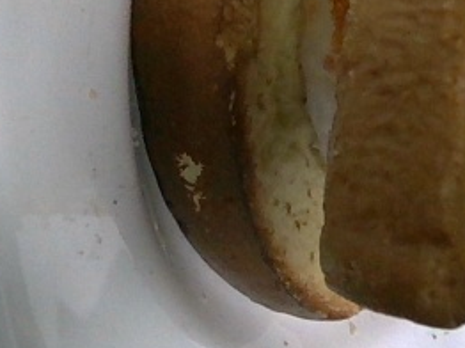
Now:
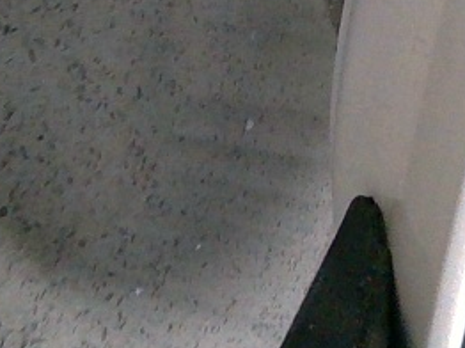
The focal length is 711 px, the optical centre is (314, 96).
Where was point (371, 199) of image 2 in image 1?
on the gripper
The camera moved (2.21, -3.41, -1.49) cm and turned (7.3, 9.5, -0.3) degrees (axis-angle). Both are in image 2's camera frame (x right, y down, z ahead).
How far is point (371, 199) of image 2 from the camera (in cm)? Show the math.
Match in image 1: it moves with the camera, so can't triangulate
Estimated depth ≈ 9.3 cm
